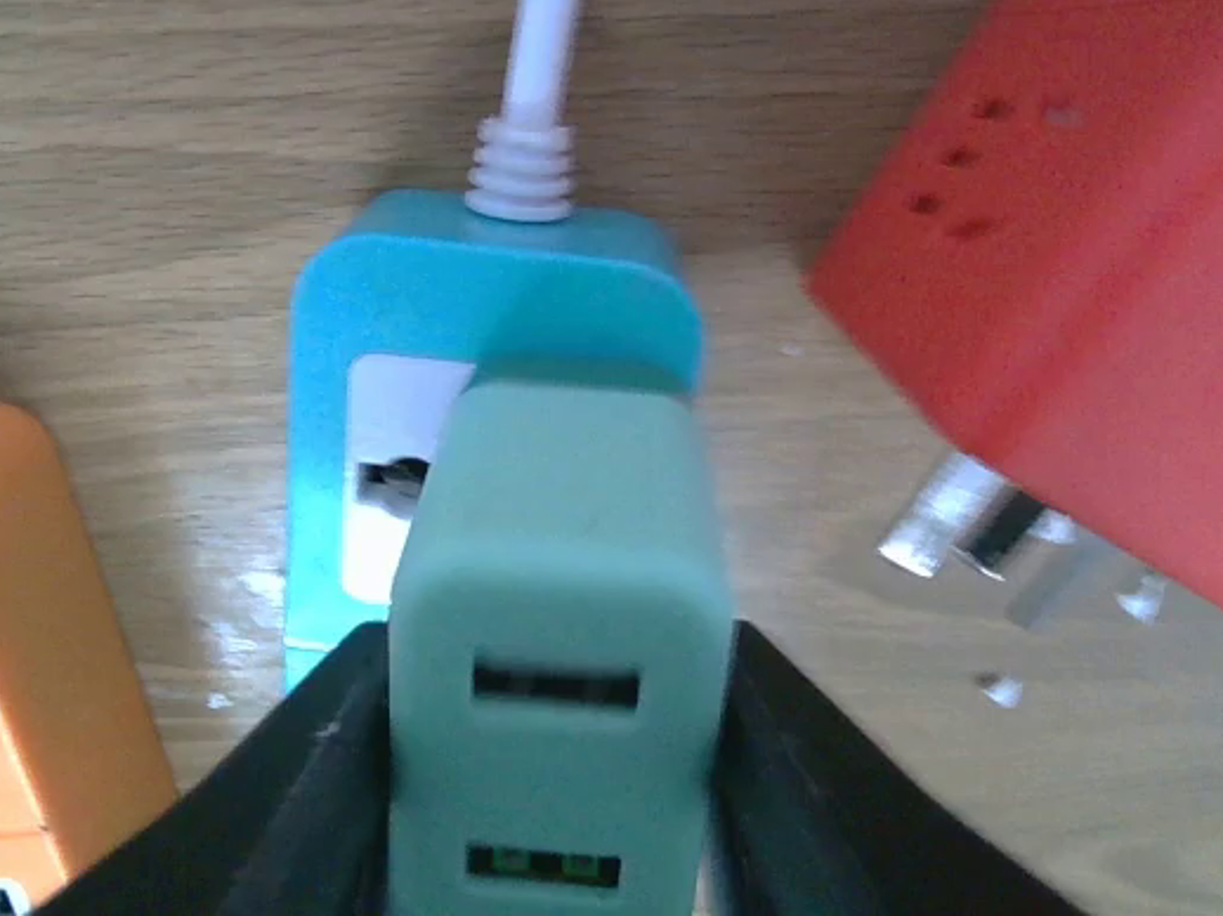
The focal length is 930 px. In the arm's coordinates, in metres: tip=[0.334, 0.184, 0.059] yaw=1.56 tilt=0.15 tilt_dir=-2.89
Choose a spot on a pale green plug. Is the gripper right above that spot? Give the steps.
Pale green plug: pixel (563, 607)
Going straight down, the gripper lands at: (558, 670)
Error right in the image: about 0.002 m
Error up in the image: about 0.022 m
Image right, in the arm's axes = (cos(yaw), sin(yaw)) = (cos(1.56), sin(1.56)) = (0.011, 1.000)
Image up, in the arm's axes = (-sin(yaw), cos(yaw)) = (-1.000, 0.011)
Move = error right * image right + error up * image up = 0.002 * (0.011, 1.000) + 0.022 * (-1.000, 0.011) = (-0.022, 0.002) m
Goal = tip + move = (0.334, 0.184) + (-0.022, 0.002) = (0.312, 0.186) m
Distance to move = sqrt((-0.022)^2 + 0.002^2) = 0.022 m
Lined up (within 0.02 m)? 0.022 >= 0.02, so no
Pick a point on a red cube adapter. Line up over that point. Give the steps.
Red cube adapter: pixel (1065, 265)
Going straight down, the gripper lands at: (558, 670)
Error right in the image: about 0.044 m
Error up in the image: about 0.043 m
Image right, in the arm's axes = (cos(yaw), sin(yaw)) = (cos(1.56), sin(1.56)) = (0.011, 1.000)
Image up, in the arm's axes = (-sin(yaw), cos(yaw)) = (-1.000, 0.011)
Move = error right * image right + error up * image up = 0.044 * (0.011, 1.000) + 0.043 * (-1.000, 0.011) = (-0.043, 0.044) m
Goal = tip + move = (0.334, 0.184) + (-0.043, 0.044) = (0.291, 0.228) m
Distance to move = sqrt((-0.043)^2 + 0.044^2) = 0.062 m
Lined up to begin with (within 0.02 m)? 0.062 >= 0.02, so no
